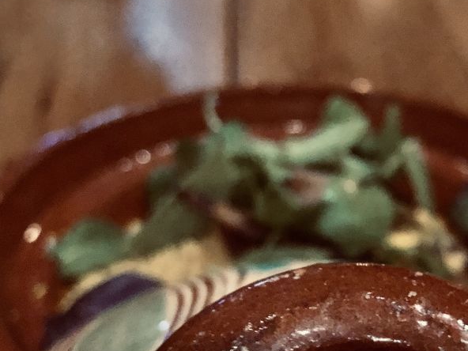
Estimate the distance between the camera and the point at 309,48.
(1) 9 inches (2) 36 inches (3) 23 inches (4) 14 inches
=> (3)
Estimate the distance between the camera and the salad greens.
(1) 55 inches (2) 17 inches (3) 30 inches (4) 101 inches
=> (2)
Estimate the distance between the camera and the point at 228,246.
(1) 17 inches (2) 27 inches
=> (1)
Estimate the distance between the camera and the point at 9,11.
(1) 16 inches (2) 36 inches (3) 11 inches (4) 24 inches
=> (4)
